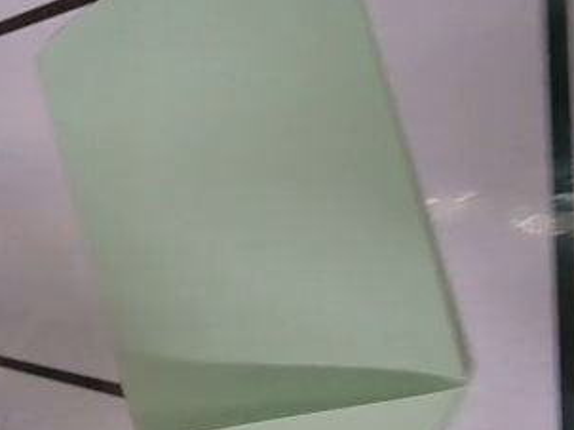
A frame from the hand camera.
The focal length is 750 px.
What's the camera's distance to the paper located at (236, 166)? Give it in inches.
roughly 6.2 inches
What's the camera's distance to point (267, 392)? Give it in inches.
roughly 6.3 inches
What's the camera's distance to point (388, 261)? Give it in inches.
roughly 5.4 inches
